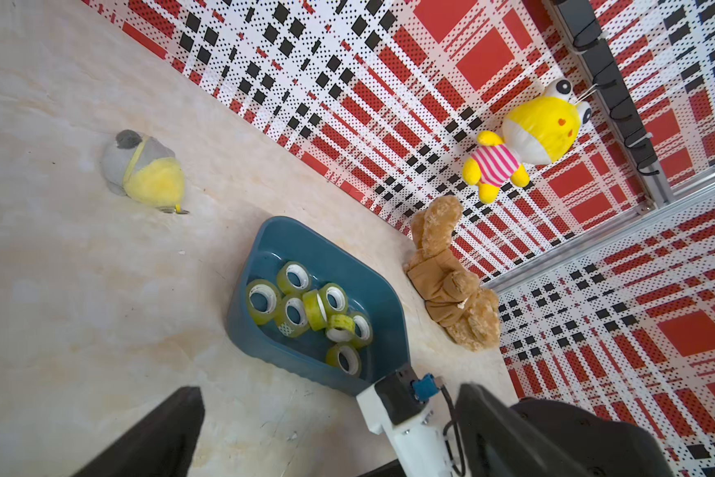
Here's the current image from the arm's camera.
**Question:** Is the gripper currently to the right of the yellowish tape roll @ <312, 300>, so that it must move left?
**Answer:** Yep

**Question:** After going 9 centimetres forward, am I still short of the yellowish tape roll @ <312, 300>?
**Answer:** Yep

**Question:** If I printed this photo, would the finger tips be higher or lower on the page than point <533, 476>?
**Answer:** Higher

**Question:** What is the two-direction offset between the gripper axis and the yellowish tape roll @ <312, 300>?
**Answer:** Left 2.1 centimetres; down 13.5 centimetres

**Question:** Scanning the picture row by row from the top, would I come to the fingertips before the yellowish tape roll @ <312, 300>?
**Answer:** Nope

